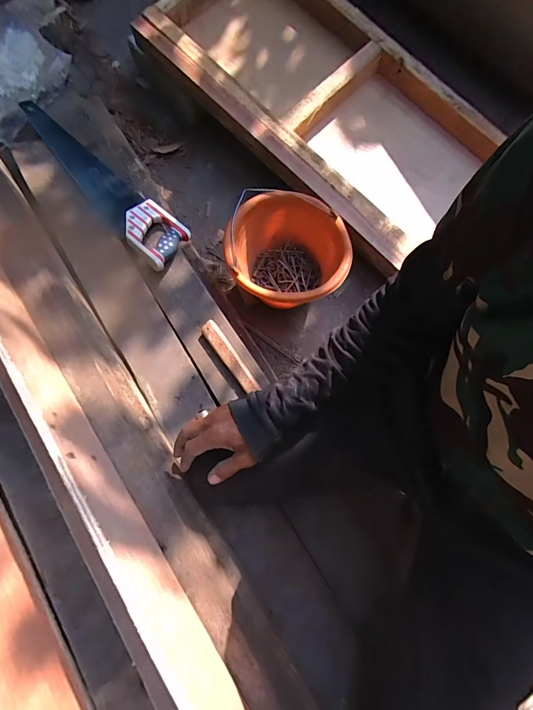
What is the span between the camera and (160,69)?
3.215ft

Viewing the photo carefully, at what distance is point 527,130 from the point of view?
21.2 centimetres

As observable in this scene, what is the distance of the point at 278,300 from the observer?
717mm

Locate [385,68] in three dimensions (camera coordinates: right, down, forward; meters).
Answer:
(0.289, -0.696, 0.886)

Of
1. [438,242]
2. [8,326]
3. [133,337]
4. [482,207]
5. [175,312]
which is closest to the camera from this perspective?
[482,207]

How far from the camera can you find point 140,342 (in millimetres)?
682

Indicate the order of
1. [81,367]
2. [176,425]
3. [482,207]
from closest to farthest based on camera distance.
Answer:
[482,207] → [81,367] → [176,425]

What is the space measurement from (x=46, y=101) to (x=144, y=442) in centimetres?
91.1

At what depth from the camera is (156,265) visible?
74.1 cm

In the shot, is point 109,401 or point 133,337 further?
point 133,337

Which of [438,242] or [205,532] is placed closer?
[438,242]

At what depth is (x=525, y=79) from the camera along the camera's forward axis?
1043 millimetres

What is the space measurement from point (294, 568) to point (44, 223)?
2.527 ft

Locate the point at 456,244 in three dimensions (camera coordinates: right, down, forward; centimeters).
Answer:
(15.4, -9.0, 29.6)

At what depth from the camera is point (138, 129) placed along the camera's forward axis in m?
1.004

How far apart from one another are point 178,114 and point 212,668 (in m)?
1.166

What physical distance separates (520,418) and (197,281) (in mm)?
616

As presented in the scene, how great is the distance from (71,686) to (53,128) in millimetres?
1050

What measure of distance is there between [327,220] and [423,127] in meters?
0.388

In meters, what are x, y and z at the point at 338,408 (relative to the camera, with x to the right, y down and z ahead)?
(0.102, 0.075, 0.519)

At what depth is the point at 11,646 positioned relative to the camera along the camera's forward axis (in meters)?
0.525

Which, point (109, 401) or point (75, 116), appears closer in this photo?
point (109, 401)

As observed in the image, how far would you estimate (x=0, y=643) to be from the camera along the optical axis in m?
0.527
